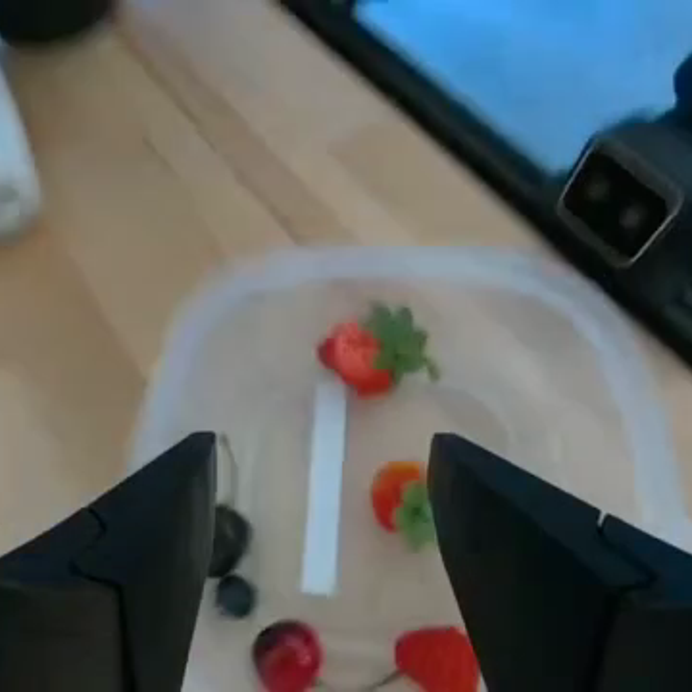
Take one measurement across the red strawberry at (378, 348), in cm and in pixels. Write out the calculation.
Real size ≈ 4.2 cm
Opposite edges: (327, 365), (426, 334)
Size in pixels = √((426 − 327)² + (365 − 334)²) = 104 px
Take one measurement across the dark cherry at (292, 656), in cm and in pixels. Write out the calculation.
Real size ≈ 2.2 cm
Opposite edges: (254, 656), (321, 656)
Size in pixels = 321 − 254 = 67 px
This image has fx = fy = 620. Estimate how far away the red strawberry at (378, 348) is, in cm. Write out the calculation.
Depth = focal length × real size ÷ size in pixels = 620 × 4.2 ÷ 104 = 25.0 cm
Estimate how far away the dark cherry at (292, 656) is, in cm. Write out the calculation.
Depth = focal length × real size ÷ size in pixels = 620 × 2.2 ÷ 67 = 20.4 cm
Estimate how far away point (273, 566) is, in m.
0.229
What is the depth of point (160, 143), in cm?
33.2
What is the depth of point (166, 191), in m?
0.317
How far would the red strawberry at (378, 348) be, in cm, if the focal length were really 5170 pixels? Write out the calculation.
Depth = focal length × real size ÷ size in pixels = 5170 × 4.2 ÷ 104 = 208.8 cm
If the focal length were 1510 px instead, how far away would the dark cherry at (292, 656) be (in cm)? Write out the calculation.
Depth = focal length × real size ÷ size in pixels = 1510 × 2.2 ÷ 67 = 49.6 cm
